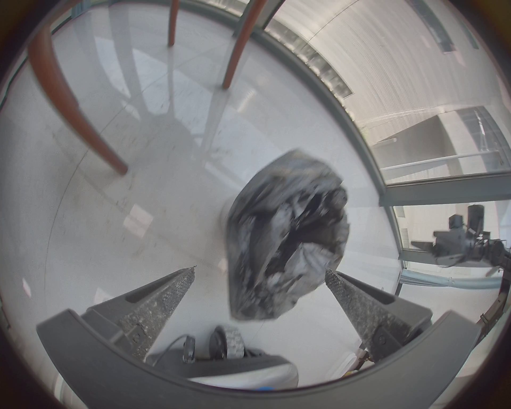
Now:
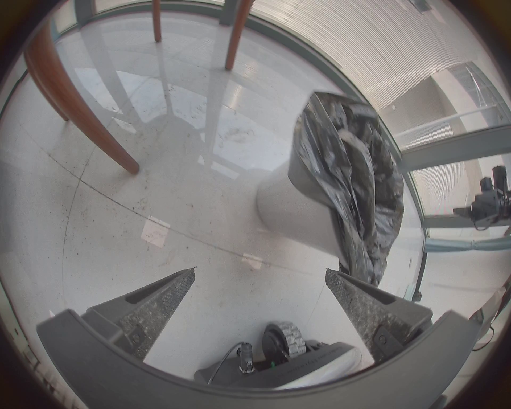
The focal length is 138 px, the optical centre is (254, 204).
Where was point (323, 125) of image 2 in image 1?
moved
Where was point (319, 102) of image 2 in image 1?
moved
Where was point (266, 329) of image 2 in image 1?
[214, 330]
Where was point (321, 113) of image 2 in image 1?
moved
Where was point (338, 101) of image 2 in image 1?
moved
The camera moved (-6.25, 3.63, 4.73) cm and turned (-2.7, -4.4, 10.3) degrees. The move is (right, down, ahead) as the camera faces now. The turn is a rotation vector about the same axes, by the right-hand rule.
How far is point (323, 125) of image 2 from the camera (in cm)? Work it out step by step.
In image 1: it moved, so can't triangulate
Depth by eye ≈ 10.7 cm
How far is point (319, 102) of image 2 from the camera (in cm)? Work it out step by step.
In image 1: it moved, so can't triangulate
Depth by eye ≈ 10.7 cm
